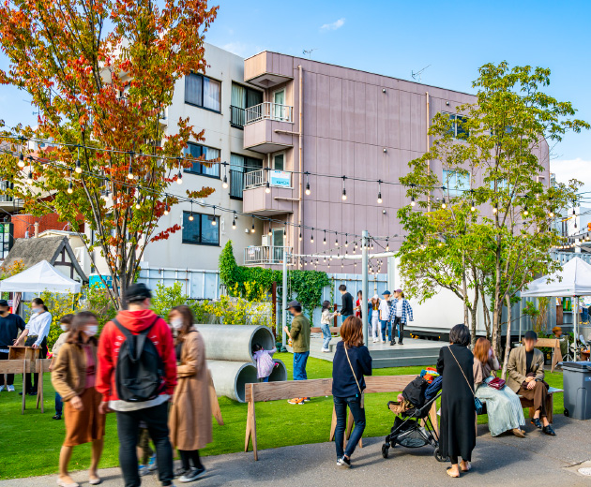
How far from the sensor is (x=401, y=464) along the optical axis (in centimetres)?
696

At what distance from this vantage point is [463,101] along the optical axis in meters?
34.2

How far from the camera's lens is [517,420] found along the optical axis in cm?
820

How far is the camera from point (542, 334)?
17.9m

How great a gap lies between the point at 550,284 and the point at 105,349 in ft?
41.5

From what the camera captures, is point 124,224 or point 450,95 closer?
point 124,224

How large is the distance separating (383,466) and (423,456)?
73 cm

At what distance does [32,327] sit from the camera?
11.2 metres

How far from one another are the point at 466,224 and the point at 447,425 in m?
8.16

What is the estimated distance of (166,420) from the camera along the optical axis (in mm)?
5387

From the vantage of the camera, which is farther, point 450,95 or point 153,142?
point 450,95

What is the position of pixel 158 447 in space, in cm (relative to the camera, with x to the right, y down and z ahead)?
(-125, 186, 531)

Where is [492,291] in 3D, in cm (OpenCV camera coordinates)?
(492, 120, 1453)

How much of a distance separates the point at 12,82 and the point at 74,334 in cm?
653

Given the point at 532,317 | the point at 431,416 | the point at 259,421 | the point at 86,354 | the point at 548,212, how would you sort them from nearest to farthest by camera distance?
the point at 86,354
the point at 431,416
the point at 259,421
the point at 548,212
the point at 532,317

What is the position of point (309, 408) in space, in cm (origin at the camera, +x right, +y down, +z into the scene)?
(24, 290, 1022)

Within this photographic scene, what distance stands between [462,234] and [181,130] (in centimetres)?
664

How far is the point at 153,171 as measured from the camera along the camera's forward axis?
11242mm

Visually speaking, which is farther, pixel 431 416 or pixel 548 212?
pixel 548 212

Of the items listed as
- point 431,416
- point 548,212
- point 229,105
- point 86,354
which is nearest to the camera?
point 86,354

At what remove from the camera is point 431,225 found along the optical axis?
14.3 m

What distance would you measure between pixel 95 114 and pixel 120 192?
1.49 m

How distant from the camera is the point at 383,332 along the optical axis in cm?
1870
